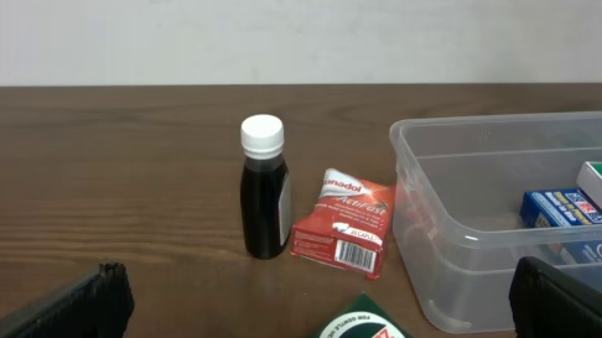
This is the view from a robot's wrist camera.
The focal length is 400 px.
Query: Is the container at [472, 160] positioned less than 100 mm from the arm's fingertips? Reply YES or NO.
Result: NO.
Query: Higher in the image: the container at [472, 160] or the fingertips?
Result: The container at [472, 160].
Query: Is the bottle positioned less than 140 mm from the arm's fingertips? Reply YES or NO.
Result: NO.
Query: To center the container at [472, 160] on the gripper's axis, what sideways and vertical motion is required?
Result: Right 126 mm; down 81 mm.
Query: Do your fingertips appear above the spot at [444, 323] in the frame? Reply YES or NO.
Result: YES.
